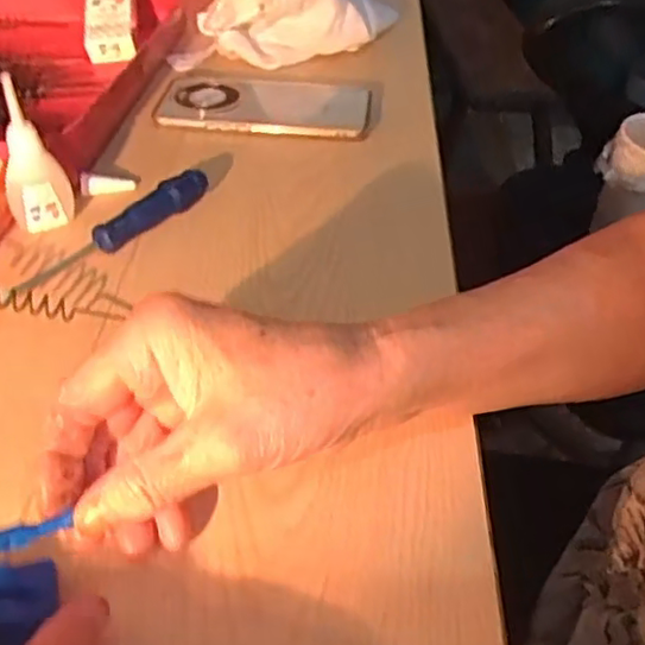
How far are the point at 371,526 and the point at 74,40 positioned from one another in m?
0.554

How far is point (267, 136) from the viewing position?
568mm

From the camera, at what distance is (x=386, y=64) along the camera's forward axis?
26.19 inches

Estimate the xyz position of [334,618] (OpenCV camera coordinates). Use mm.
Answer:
(4, 113, 274)

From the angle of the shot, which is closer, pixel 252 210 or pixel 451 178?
pixel 252 210

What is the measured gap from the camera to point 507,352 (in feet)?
1.025

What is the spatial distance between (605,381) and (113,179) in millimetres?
334

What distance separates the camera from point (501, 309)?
0.313 metres

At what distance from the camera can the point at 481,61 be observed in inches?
51.19

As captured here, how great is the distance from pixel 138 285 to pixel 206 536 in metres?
0.175

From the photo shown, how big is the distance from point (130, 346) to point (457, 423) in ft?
0.527

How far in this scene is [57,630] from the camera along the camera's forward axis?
24.9 cm

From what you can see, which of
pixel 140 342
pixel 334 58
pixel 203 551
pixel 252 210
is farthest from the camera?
pixel 334 58

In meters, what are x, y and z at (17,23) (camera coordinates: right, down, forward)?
(-0.291, -0.286, 0.738)

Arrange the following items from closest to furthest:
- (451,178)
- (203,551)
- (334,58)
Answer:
(203,551), (334,58), (451,178)

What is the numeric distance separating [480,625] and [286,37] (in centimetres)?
53.5

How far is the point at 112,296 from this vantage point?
1.376 ft

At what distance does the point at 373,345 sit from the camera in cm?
28.3

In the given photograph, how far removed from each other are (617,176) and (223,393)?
58.0 centimetres

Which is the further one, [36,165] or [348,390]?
[36,165]

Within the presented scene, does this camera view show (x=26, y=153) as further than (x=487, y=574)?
Yes

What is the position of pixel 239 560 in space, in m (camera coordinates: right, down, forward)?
(-0.034, 0.096, 0.295)

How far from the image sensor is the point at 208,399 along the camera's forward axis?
26.4cm
